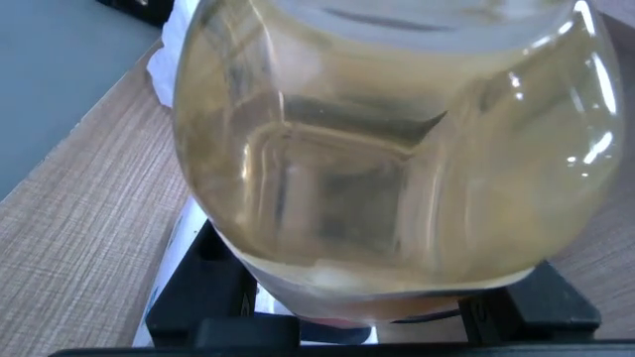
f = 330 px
(1) Tell me the distance from the camera to the spot at <158, 91>. Use inches. Just the number.
Solution: 13.2
(2) Is the spot at <164, 100> less than 23 inches out from the lens? Answer yes or no.
Solution: yes
(3) What distance is the spot at <69, 336> from the camera at? Use inches. Just the number.
Solution: 7.7
(4) Tell me how far into the scene the spot at <175, 215> sits, measured from the camera. Use inches. Just the number.
Solution: 11.0
(5) What distance separates the spot at <158, 91> from the spot at <175, 215>? Use inches. Just the number.
Solution: 5.5
